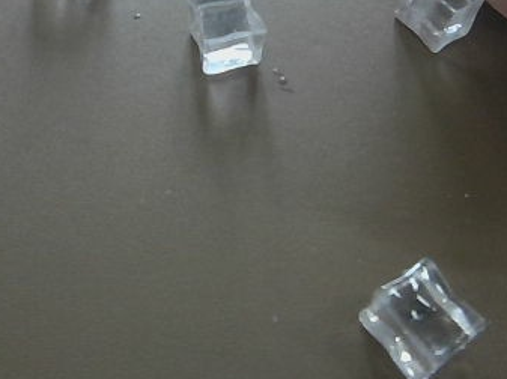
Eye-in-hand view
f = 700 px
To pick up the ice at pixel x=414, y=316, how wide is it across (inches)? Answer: 1.0 in.
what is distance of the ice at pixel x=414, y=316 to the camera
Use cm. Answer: 19.2 cm.
